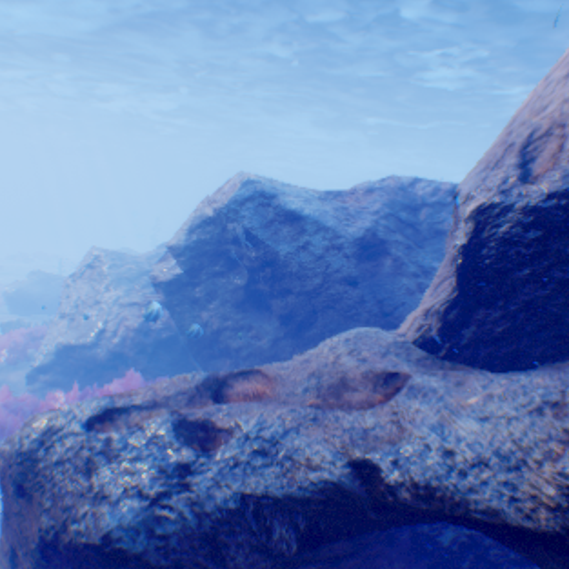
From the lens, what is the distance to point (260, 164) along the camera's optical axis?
74.8 m

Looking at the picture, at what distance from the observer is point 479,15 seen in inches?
796

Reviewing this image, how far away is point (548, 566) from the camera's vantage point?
387cm

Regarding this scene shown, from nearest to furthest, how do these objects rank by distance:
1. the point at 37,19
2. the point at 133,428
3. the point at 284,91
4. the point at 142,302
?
the point at 133,428 → the point at 142,302 → the point at 37,19 → the point at 284,91

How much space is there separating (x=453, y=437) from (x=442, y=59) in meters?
24.7

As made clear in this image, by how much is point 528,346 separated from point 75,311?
11647 millimetres

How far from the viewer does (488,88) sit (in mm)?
29242

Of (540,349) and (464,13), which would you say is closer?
(540,349)

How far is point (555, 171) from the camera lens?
168 inches

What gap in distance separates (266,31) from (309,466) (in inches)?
910

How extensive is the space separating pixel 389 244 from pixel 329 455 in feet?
16.8

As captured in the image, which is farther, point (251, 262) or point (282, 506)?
point (251, 262)

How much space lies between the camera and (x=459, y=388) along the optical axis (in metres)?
4.51

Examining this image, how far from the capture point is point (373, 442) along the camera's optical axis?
4399mm

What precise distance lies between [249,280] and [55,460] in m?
5.13

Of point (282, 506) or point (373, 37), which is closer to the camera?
point (282, 506)

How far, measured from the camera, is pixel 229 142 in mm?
57874

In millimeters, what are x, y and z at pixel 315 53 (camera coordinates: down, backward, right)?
(-10676, -26390, 1423)

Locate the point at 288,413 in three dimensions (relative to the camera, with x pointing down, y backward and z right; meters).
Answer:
(1.07, -4.93, 0.03)

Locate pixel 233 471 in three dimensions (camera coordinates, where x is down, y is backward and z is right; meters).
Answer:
(1.44, -4.56, -0.39)

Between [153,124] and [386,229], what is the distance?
46.2 metres

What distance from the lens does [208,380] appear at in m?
5.58

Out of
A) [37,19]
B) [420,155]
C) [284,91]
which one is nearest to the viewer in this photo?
[37,19]
